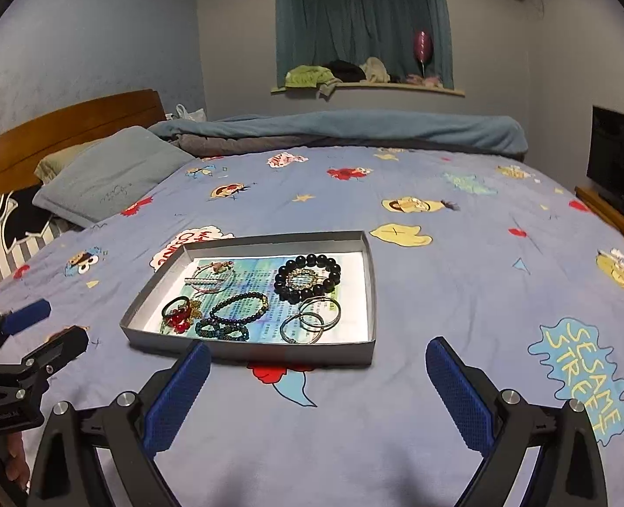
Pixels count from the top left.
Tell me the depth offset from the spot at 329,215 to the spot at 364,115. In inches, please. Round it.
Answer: It's 21 inches farther away.
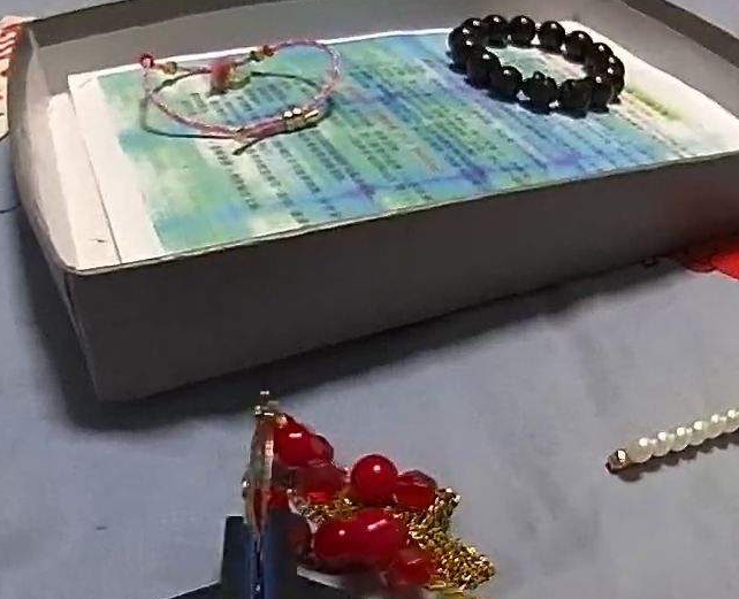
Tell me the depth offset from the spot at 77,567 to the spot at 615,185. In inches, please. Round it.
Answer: It's 2 inches farther away.
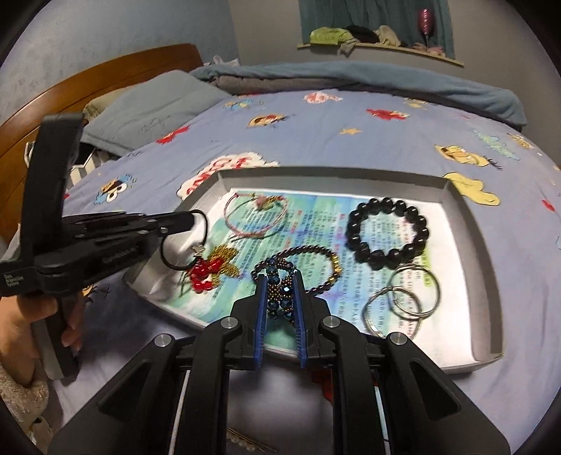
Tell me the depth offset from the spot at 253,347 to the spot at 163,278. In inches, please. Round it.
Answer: It's 5 inches farther away.
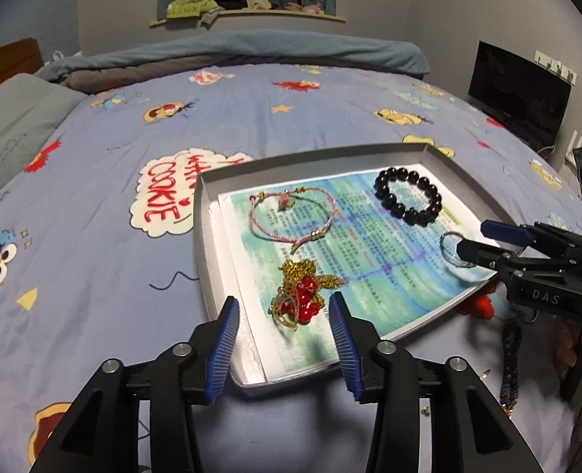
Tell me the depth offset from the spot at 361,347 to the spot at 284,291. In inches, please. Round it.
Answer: It's 3 inches farther away.
